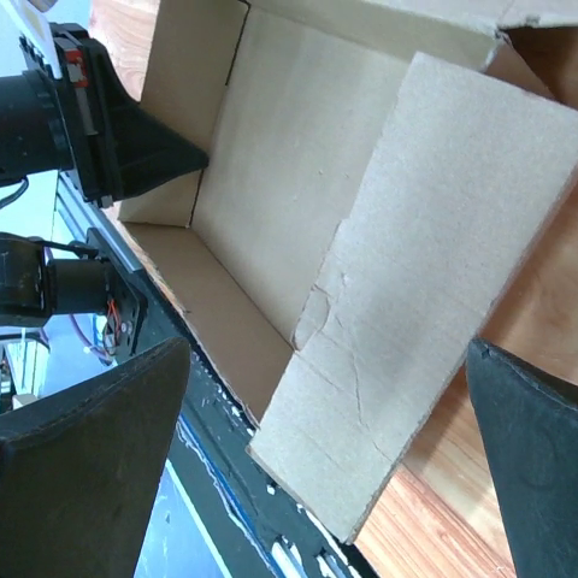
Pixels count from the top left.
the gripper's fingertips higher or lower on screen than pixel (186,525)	higher
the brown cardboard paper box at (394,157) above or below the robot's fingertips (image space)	above
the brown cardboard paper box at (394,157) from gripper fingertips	67 mm
